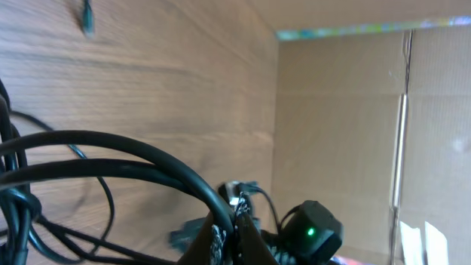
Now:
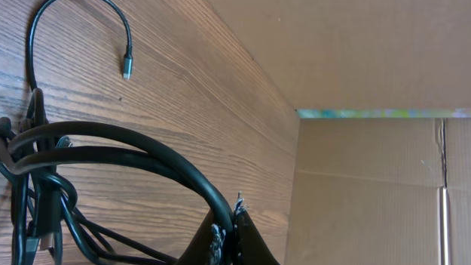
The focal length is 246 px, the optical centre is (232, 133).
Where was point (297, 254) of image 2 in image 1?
[282, 164]
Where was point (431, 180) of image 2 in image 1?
[395, 89]
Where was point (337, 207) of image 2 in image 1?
[315, 121]
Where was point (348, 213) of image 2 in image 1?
[325, 125]
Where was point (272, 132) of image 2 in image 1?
[254, 58]
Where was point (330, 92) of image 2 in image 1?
[309, 11]
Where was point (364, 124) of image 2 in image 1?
[340, 41]
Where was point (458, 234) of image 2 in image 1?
[411, 131]
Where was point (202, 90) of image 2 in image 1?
[189, 22]
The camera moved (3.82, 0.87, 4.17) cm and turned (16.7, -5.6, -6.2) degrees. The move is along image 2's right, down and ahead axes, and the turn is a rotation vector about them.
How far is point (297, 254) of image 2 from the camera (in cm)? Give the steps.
Same point in image 1: (282, 164)
Lens distortion: small
Without the rotation = (282, 164) rotated by (-16.7, 5.6, 6.2) degrees = (305, 251)
Parallax in x = 305 − 297 = 8 px, too small to triangulate
Estimated depth ≈ 83.0 cm
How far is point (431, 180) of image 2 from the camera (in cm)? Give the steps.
Same point in image 1: (395, 89)
Lens distortion: small
Without the rotation = (395, 89) rotated by (-16.7, 5.6, 6.2) degrees = (432, 181)
Parallax in x = 432 − 431 = 1 px, too small to triangulate
Estimated depth ≈ 71.3 cm
